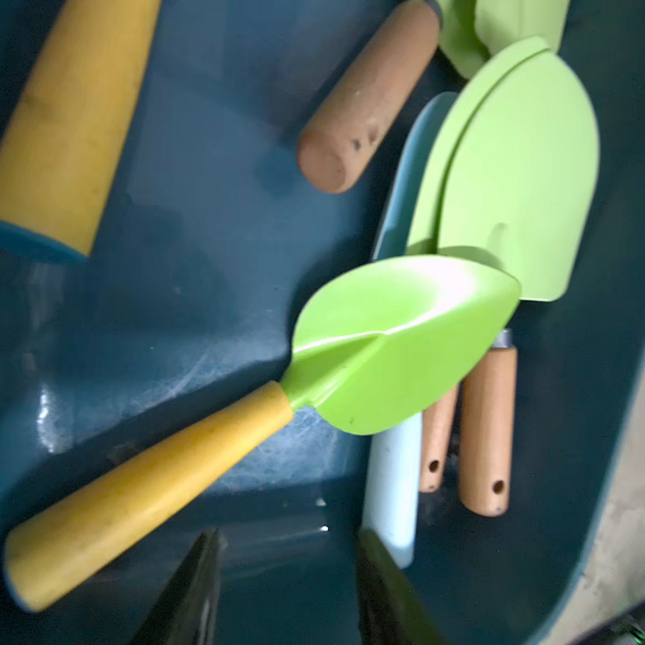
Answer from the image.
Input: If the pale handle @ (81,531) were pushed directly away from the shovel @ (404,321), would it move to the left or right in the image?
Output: left
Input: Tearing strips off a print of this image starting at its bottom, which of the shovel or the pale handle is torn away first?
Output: the pale handle
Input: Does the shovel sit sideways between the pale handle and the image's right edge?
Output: yes
